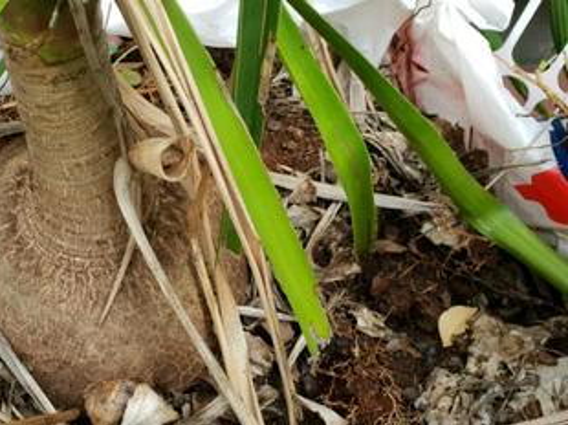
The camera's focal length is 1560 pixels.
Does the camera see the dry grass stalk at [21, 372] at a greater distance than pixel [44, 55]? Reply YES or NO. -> YES
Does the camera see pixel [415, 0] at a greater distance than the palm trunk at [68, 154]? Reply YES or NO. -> YES
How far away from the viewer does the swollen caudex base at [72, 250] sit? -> The camera is 78.3 centimeters from the swollen caudex base at [72, 250].
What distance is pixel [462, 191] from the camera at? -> Roughly 74.0 centimeters from the viewpoint.
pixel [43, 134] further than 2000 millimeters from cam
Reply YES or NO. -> NO
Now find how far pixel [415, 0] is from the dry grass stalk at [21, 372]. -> Around 31.4 centimeters, point to point.
